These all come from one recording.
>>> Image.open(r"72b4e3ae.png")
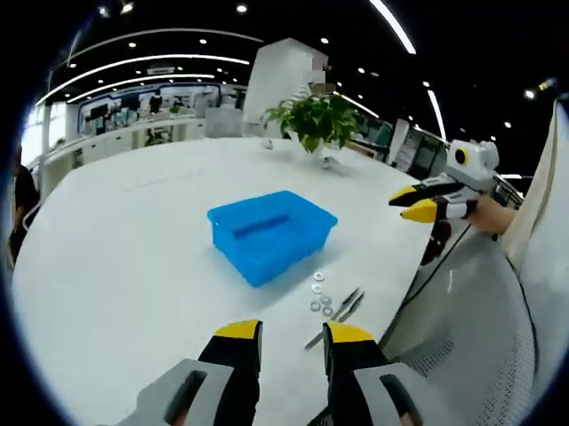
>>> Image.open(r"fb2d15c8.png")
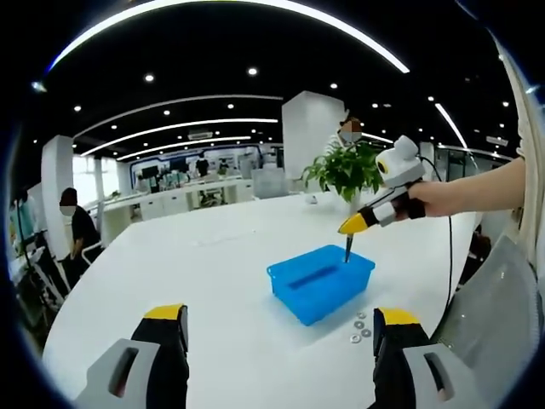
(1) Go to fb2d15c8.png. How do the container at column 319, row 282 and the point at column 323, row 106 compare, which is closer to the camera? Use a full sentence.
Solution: Looking at the container at column 319, row 282 and the point at column 323, row 106, what sits nearer the lens is the container at column 319, row 282.
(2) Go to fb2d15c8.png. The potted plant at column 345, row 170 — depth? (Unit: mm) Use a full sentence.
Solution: From the look of it, the potted plant at column 345, row 170 is 682 mm from the camera.
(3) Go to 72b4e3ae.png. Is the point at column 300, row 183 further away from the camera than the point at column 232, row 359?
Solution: yes
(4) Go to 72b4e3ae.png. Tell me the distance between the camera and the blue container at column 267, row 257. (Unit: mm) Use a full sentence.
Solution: The z-distance from the camera to the blue container at column 267, row 257 is 203 mm.
